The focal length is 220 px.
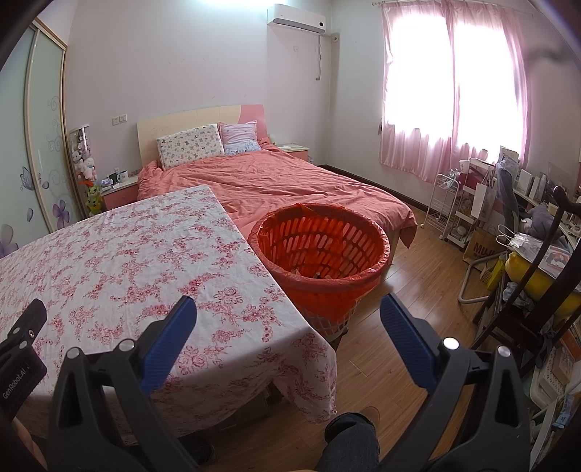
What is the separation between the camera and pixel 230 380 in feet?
0.72

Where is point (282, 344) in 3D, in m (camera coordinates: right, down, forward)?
(-0.008, 0.123, 0.236)

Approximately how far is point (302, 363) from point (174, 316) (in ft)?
0.80

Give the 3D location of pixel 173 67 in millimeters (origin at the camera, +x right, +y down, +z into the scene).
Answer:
(-1251, -1831, 1644)

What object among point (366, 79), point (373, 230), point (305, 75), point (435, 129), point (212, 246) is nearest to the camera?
point (212, 246)

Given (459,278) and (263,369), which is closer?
(263,369)

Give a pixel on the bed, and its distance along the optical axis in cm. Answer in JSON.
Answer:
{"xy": [275, 181], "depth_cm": 149.8}

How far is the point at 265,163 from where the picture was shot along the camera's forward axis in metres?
1.89

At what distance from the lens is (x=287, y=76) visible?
7.895 feet

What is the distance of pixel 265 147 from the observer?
2.36 m

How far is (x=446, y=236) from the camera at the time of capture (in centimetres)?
175.3

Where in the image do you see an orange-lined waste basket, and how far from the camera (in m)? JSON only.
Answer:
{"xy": [322, 254], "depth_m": 0.605}

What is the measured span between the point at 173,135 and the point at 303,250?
2064 mm

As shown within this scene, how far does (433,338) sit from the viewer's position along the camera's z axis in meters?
0.07

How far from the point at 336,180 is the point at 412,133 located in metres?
1.40

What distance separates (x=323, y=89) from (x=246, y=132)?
1.48m

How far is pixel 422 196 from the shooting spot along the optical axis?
2.26 m

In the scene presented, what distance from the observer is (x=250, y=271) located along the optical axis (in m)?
0.33

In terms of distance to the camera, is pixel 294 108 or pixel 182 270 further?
pixel 294 108

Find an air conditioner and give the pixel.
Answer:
(296, 18)

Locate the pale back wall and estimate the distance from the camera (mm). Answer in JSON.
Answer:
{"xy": [181, 65], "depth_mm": 1678}
